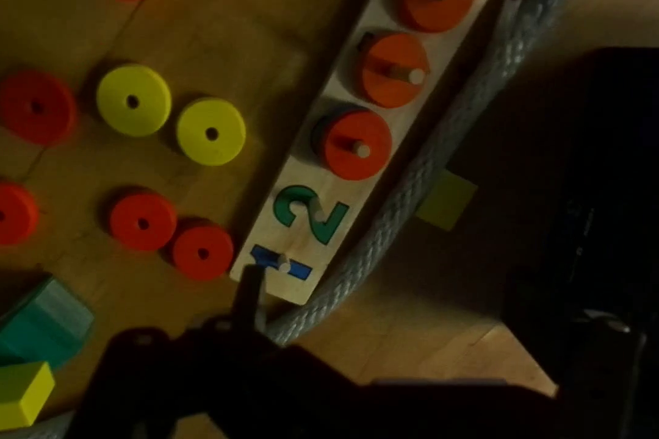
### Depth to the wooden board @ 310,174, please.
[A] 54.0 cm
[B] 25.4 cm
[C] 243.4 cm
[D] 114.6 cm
[B] 25.4 cm

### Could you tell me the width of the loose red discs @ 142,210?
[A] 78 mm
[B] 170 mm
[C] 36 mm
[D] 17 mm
[C] 36 mm

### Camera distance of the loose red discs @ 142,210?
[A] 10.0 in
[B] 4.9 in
[A] 10.0 in

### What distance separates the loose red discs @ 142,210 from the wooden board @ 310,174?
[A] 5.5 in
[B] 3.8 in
[B] 3.8 in

